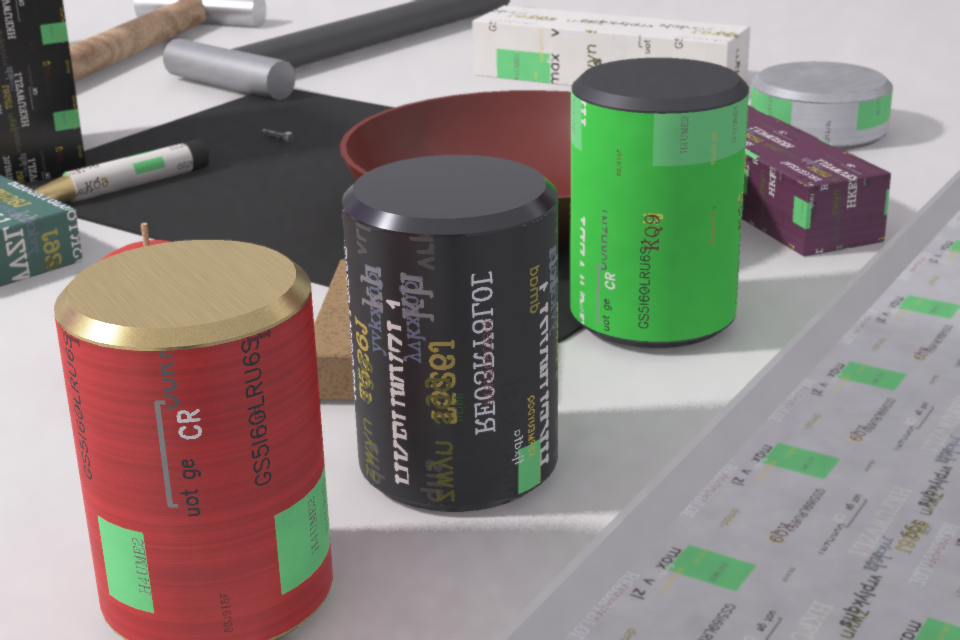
the box @ (x=594, y=42)/the can @ (x=656, y=199) closer to camera = the can
real distance the box @ (x=594, y=42) to the hammer @ (x=311, y=45) = 8.4 inches
camera depth of the point at (x=860, y=130) = 34.1 inches
the hammer @ (x=311, y=45) distance from lens = 41.8 inches
the point at (x=73, y=331) distance from lens = 15.8 inches
closest between the point at (x=149, y=21) and the point at (x=54, y=626) = the point at (x=54, y=626)
the point at (x=783, y=570) z distance from camera = 66.4 inches
